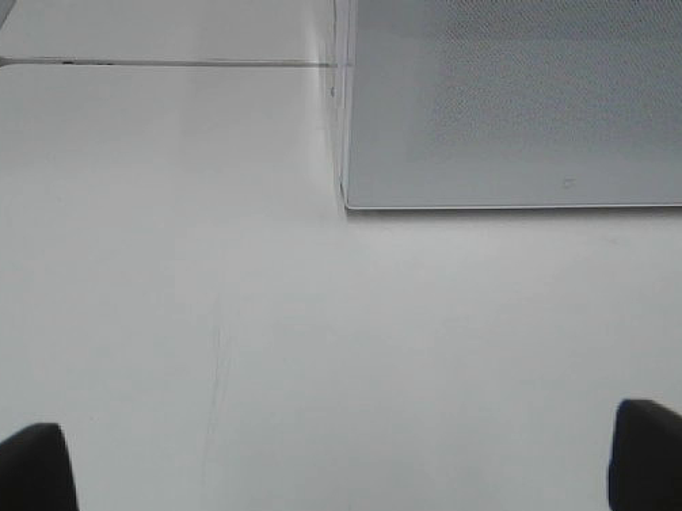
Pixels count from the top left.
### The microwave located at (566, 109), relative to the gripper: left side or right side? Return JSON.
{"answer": "right"}

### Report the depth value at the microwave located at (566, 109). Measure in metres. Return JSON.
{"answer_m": 0.484}

